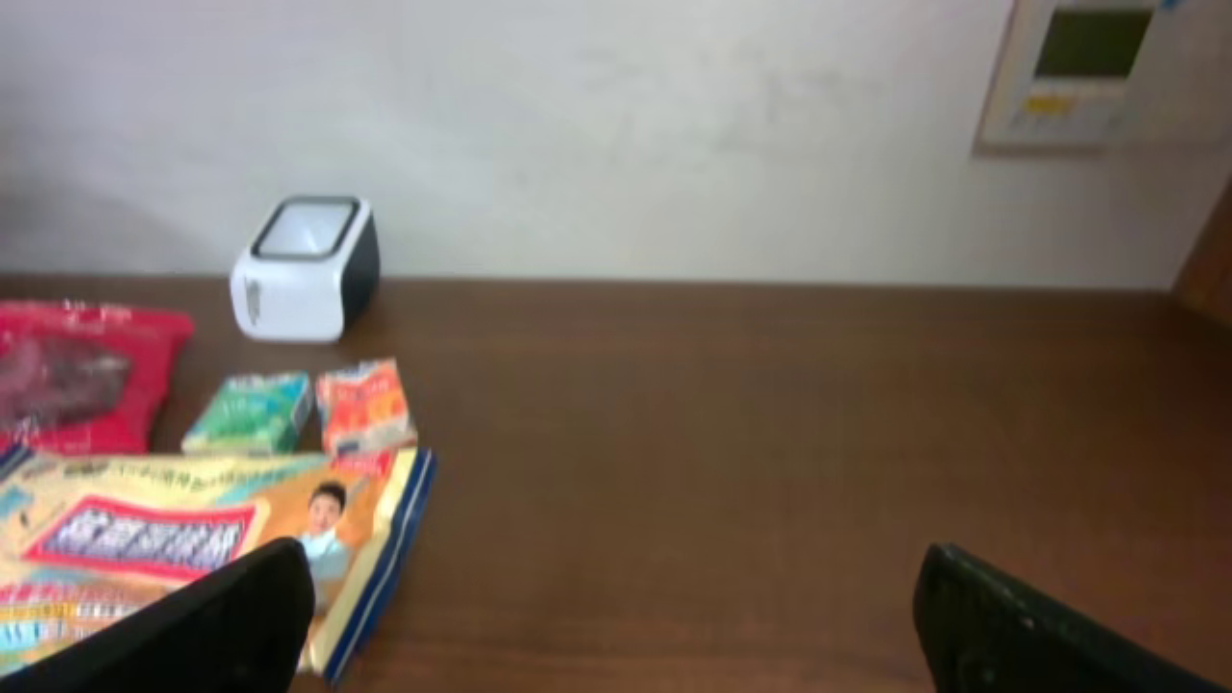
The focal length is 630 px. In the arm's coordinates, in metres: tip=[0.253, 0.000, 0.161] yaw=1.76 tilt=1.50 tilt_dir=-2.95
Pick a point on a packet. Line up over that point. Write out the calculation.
Packet: pixel (251, 422)
Spot straight below the gripper: below the picture
Gap right in the picture: about -0.213 m
Gap up in the picture: about 0.231 m
Picture right, in the arm's axes = (cos(yaw), sin(yaw)) = (cos(1.76), sin(1.76)) = (-0.188, 0.982)
Picture up, in the arm's axes = (-sin(yaw), cos(yaw)) = (-0.982, -0.188)
Move = gap right * picture right + gap up * picture up = -0.213 * (-0.188, 0.982) + 0.231 * (-0.982, -0.188) = (-0.187, -0.253) m
Goal = tip + move = (0.253, 0.000) + (-0.187, -0.253) = (0.066, -0.253) m
Length of the move = sqrt((-0.187)^2 + (-0.253)^2) = 0.315 m
Lined up before the move (within 0.02 m)? 0.315 >= 0.02, so no
